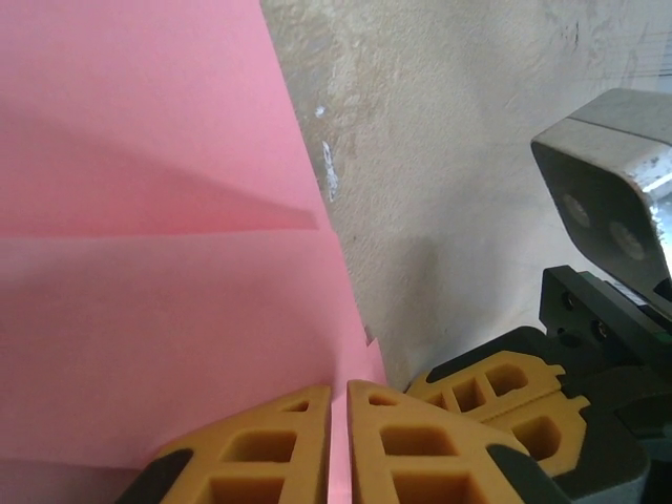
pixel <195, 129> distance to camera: 0.06 m
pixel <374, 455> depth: 0.06 m
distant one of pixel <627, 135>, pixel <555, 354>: Pixel <555, 354>
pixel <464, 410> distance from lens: 0.13 m
